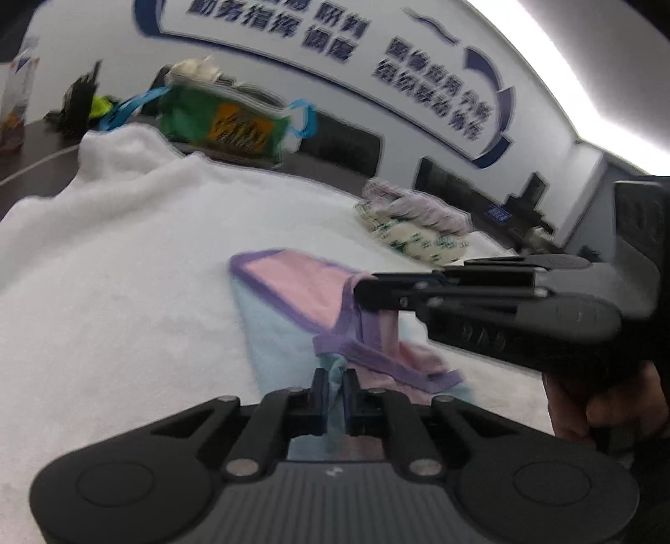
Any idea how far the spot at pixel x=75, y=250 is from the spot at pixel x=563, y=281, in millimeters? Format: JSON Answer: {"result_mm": 324}
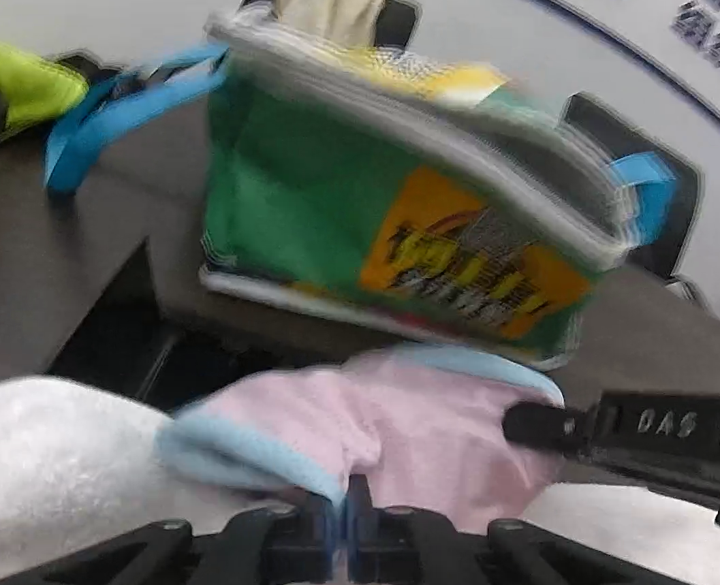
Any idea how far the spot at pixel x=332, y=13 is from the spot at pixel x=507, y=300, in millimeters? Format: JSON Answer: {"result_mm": 1171}
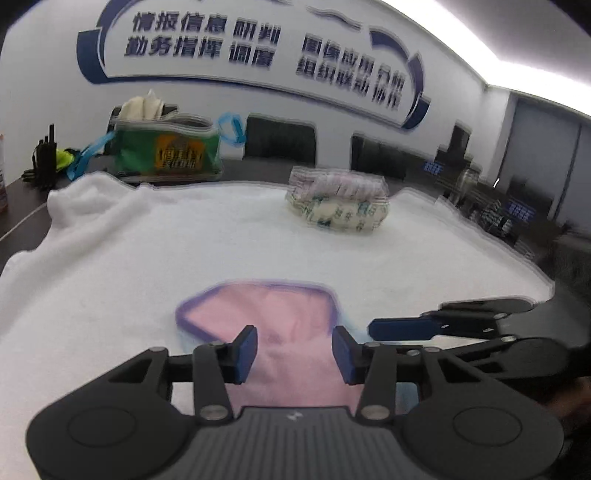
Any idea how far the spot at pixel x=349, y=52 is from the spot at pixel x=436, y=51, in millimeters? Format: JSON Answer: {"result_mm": 1404}
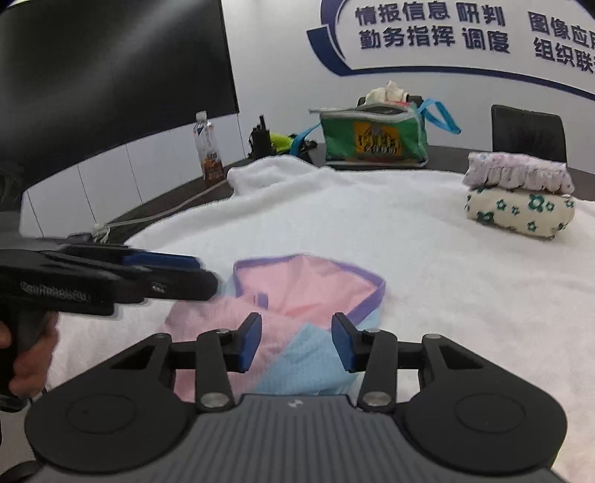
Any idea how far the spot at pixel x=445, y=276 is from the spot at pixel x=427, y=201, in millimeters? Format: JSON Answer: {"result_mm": 203}
